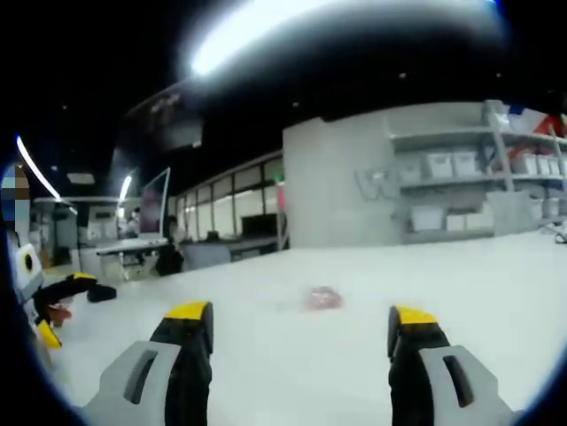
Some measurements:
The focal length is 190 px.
Question: Find the depth of pixel (348, 239).
Answer: 2.66m

Question: Nearer to camera: pixel (374, 112), or pixel (164, 296)?
Answer: Pixel (164, 296)

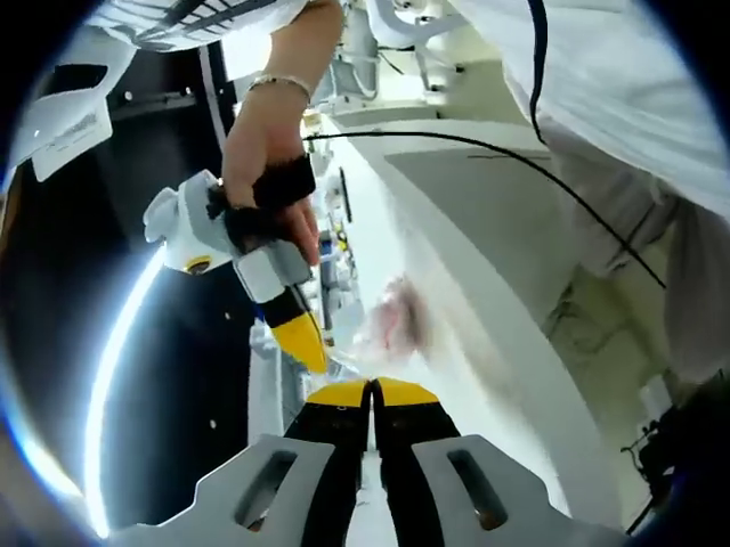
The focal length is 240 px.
Question: Find the depth of pixel (288, 324).
Answer: 0.14m

Question: Nearer to camera: pixel (243, 196), or pixel (541, 340)?
Answer: Pixel (541, 340)

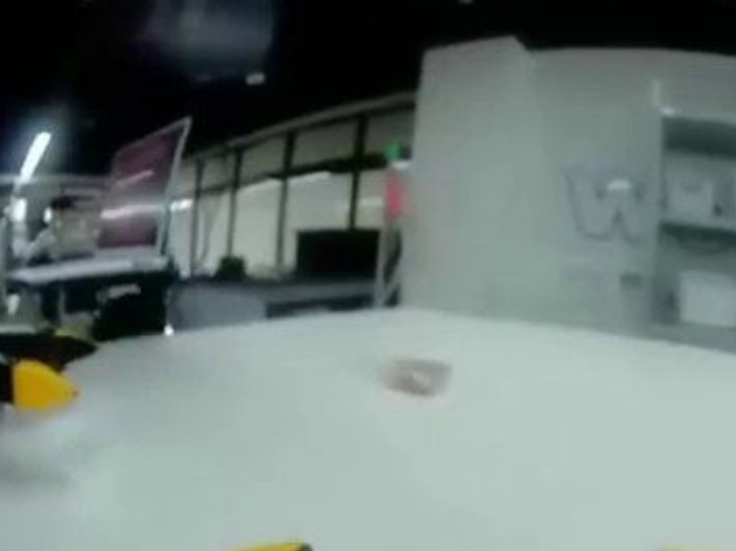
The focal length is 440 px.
Question: Find the depth of pixel (206, 228).
Answer: 5.20m

Question: Nearer to camera: pixel (554, 201), or pixel (245, 44)?
Answer: Pixel (245, 44)

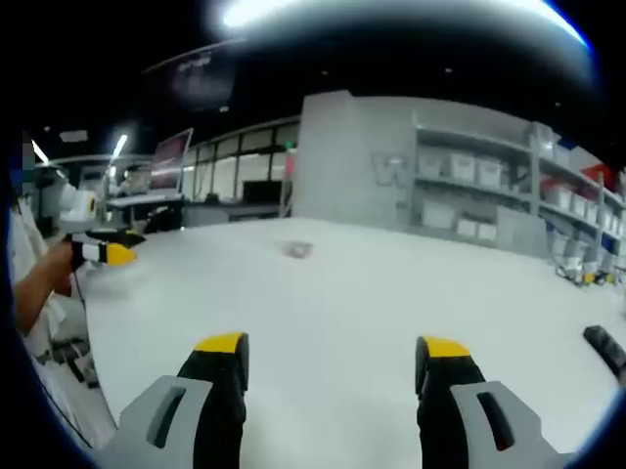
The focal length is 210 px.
Question: Find the depth of pixel (287, 378).
Answer: 0.14m

